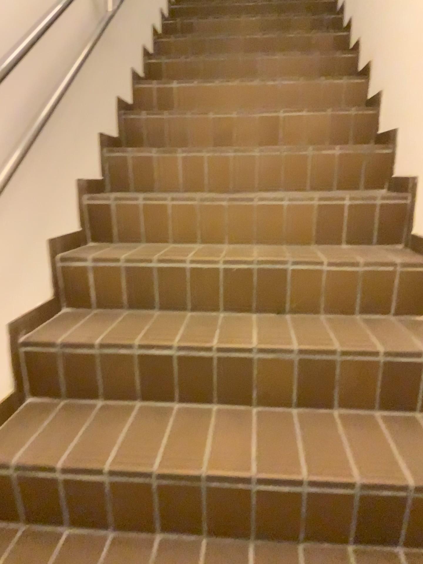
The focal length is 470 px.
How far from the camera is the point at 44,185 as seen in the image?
1414mm

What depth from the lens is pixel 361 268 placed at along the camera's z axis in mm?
1447

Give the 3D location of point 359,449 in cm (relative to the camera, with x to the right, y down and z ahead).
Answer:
(34, 39, 107)

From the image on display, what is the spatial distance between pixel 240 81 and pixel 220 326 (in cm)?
162

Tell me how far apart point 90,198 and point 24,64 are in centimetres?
56

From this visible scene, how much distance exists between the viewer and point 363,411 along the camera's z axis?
1252 millimetres

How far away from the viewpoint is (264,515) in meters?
1.04

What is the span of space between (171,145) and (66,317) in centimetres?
102

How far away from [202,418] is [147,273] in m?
0.52

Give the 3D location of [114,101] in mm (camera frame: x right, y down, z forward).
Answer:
(-425, -772, 2094)

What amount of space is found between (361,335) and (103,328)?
725mm

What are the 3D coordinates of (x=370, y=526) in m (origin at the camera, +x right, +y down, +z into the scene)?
(0.34, 0.54, 1.01)

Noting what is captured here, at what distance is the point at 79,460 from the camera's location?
1051 millimetres

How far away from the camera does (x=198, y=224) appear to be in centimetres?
177

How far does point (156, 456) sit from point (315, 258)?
2.54ft

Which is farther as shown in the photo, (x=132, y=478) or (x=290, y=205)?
(x=290, y=205)

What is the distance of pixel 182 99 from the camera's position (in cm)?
239

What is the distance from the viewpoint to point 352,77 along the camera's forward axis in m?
2.40

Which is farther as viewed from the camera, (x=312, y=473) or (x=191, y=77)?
(x=191, y=77)

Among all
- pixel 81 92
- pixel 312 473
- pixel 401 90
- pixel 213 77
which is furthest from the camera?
pixel 213 77

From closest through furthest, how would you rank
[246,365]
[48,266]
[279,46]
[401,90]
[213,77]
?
[246,365], [48,266], [401,90], [213,77], [279,46]

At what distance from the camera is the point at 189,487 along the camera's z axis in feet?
3.36

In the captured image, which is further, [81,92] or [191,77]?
[191,77]
